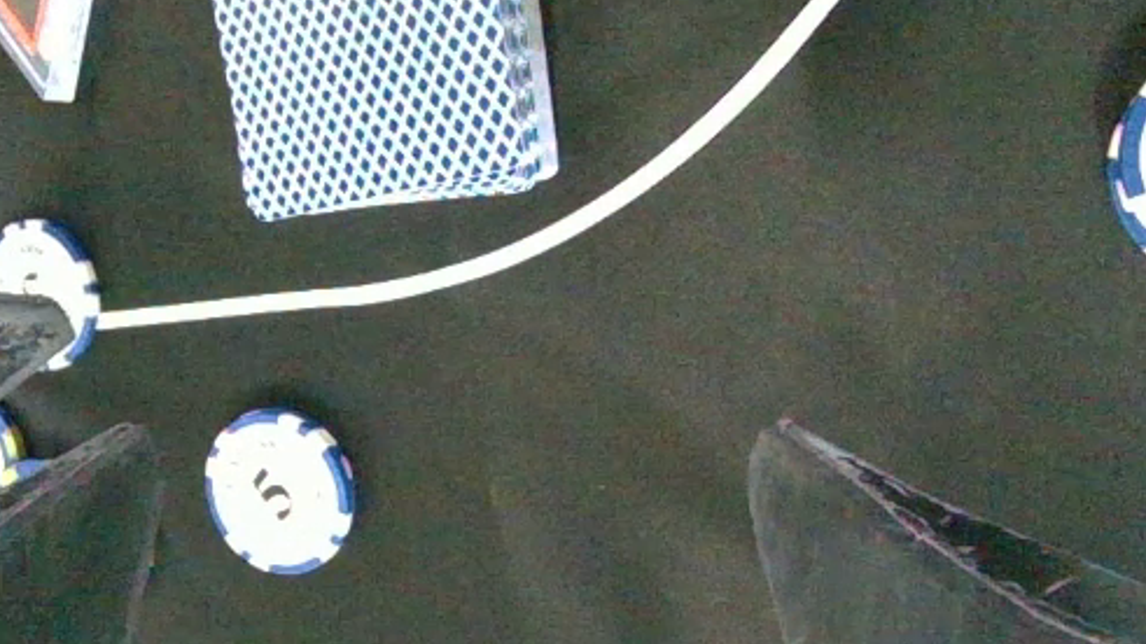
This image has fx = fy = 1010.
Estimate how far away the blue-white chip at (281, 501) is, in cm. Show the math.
Actual size ≈ 4.0 cm
Edges: (281, 409), (281, 572)
Size in pixels = 572 - 409 = 163 px
Distance from the camera = focal length * actual size / size in pixels = 1010 * 4.0 / 163 = 24.8 cm
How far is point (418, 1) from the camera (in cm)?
19.4
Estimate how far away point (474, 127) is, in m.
0.193
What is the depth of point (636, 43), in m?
0.198
